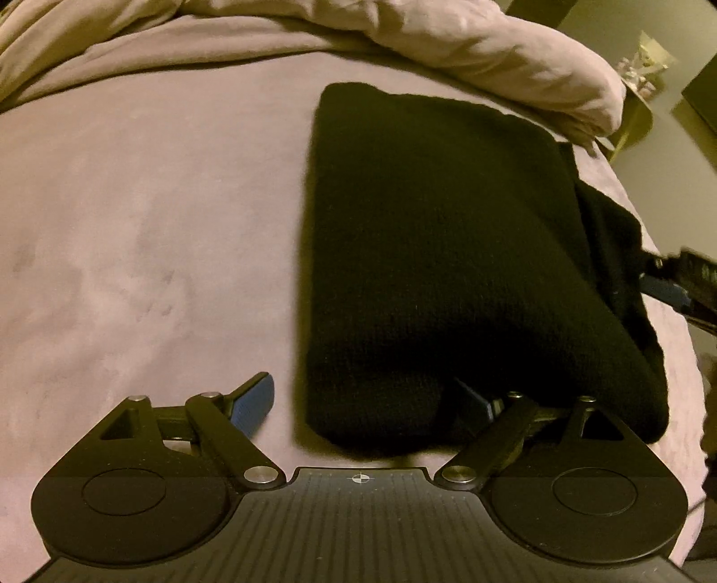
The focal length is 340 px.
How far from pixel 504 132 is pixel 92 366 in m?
0.329

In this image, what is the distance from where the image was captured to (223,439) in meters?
0.072

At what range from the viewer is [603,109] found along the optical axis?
16.07 inches

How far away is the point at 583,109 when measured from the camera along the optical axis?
0.422 m

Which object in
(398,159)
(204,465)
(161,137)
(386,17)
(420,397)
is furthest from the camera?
(386,17)

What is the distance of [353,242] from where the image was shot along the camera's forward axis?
15.8 cm

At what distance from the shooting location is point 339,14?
1.027 ft

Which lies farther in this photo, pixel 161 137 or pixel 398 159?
pixel 161 137

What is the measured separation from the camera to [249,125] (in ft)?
0.856

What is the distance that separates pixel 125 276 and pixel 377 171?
165mm

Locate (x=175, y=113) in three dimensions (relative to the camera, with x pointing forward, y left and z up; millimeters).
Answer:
(243, 170, 170)

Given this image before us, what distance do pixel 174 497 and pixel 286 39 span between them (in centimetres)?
45.7

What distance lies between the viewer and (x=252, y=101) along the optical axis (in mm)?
279

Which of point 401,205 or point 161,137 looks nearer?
point 401,205

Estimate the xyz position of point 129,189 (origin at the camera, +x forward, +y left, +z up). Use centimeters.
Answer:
(19.5, 16.9, 7.9)

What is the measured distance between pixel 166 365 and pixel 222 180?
141 mm

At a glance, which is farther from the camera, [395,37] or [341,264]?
[395,37]

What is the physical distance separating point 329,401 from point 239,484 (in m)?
0.080

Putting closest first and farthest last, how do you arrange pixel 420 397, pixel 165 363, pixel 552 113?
pixel 420 397 → pixel 165 363 → pixel 552 113

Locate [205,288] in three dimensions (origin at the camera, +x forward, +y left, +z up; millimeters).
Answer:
(188, 93, 5)

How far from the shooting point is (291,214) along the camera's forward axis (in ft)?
0.757

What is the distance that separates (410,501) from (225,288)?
0.170m

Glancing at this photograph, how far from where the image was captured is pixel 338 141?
0.644 feet
